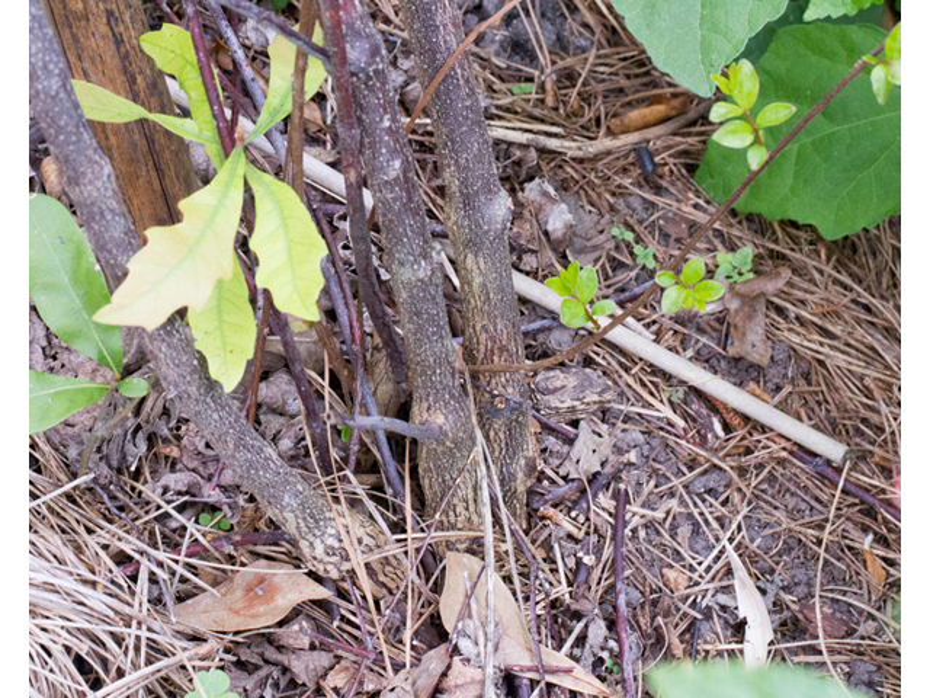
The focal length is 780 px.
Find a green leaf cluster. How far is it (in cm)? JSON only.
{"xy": [215, 220], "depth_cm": 31.1}
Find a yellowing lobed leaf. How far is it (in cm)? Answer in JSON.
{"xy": [183, 255], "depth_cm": 30.3}
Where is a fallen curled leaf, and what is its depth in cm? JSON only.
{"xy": [250, 598], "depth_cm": 43.5}
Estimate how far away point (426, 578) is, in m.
0.487
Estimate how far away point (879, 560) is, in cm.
57.0
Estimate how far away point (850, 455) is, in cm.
58.7
